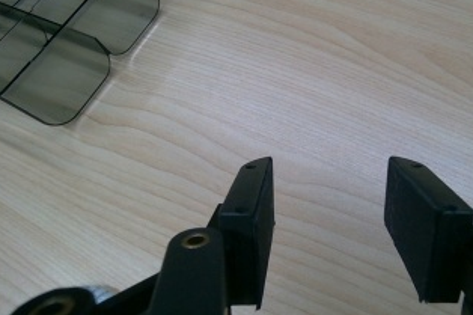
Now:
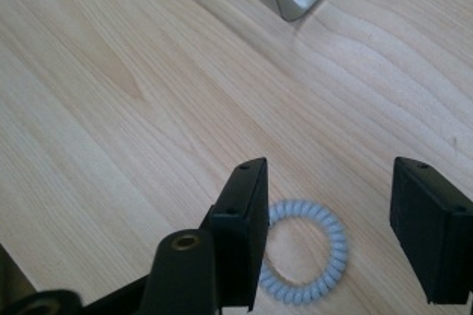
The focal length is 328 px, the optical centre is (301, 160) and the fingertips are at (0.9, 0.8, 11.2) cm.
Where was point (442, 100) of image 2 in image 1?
[202, 155]
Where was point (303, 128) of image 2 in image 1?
[81, 216]
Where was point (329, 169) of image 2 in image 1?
[107, 248]
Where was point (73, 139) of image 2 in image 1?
out of view
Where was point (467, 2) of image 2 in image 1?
[213, 72]
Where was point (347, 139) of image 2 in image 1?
[122, 214]
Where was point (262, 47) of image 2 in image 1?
[41, 153]
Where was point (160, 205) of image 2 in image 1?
out of view
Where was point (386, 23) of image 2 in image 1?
[149, 105]
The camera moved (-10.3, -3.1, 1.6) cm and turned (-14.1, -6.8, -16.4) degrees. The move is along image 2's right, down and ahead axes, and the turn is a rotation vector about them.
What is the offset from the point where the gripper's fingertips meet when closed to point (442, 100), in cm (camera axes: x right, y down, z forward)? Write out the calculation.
Same point in image 1: (202, 155)
Lens distortion: small
Corrected for the turn = (202, 155) rotated by (14.1, 6.8, 16.4) degrees = (257, 51)
Disparity in x = 257 − 442 = -185 px
Pixels from centre = 257 − 301 = -44 px
Depth = (focal length × move right − pixels from centre × move ahead) / disparity = (328 × (-10.3) − (-44) × 1.6) / (-185) = (-3378.4 − (-70.4)) / (-185) = -3308 / (-185) = 17.9 cm
Right of the camera = (x − centre x) × depth / focal length = (442 − 301) × 17.9 / 328 = 7.7 cm
Down from the camera = (y − centre y) × depth / focal length = (100 − 160) × 17.9 / 328 = -3.3 cm
Offset = (right, down, depth) − fingertips = (7.7, -3.3, 17.9) − (0.9, 0.8, 11.2) = (6.8, -4.1, 6.7) cm
Between the fingers? no
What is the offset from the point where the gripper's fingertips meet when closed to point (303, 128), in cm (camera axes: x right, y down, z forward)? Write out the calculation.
Same point in image 1: (81, 216)
Lens distortion: small
Corrected for the turn = (81, 216) rotated by (14.1, 6.8, 16.4) degrees = (136, 79)
Disparity in x = 136 − 303 = -167 px
Pixels from centre = 136 − 301 = -165 px
Depth = (focal length × move right − pixels from centre × move ahead) / disparity = (328 × (-10.3) − (-165) × 1.6) / (-167) = (-3378.4 − (-264)) / (-167) = -3114.4 / (-167) = 18.6 cm
Right of the camera = (x − centre x) × depth / focal length = (303 − 301) × 18.6 / 328 = 0.1 cm
Down from the camera = (y − centre y) × depth / focal length = (128 − 160) × 18.6 / 328 = -1.8 cm
Offset = (right, down, depth) − fingertips = (0.1, -1.8, 18.6) − (0.9, 0.8, 11.2) = (-0.8, -2.6, 7.4) cm
Between the fingers? no
